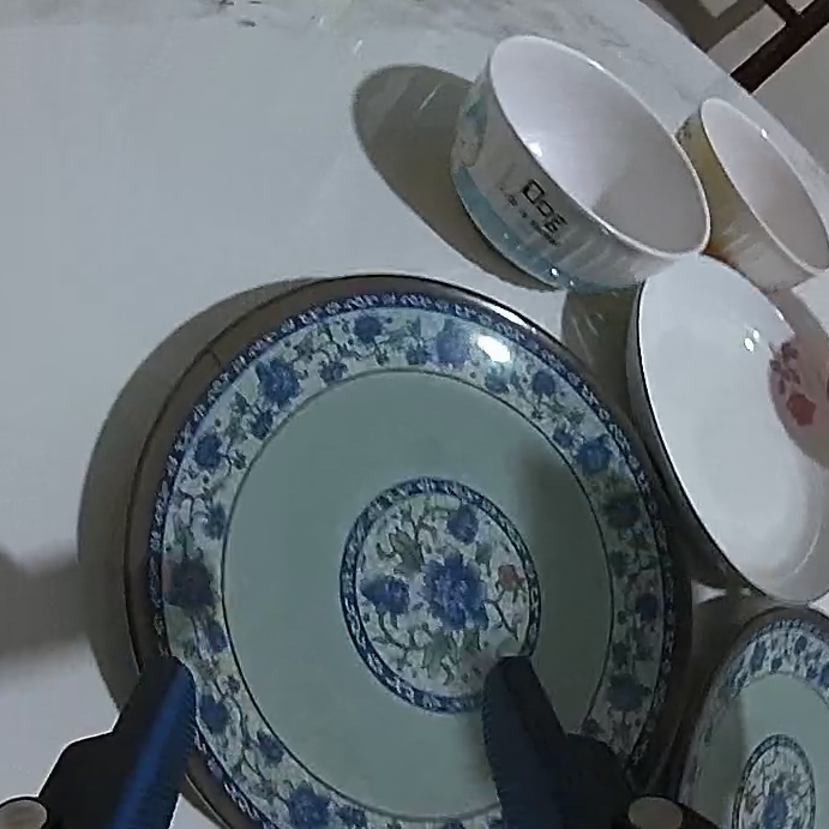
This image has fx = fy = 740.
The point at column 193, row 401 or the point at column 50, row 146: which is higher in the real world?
point at column 193, row 401
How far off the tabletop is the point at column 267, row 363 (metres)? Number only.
0.017
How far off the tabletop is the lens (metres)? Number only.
0.197
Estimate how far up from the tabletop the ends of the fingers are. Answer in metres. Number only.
0.074
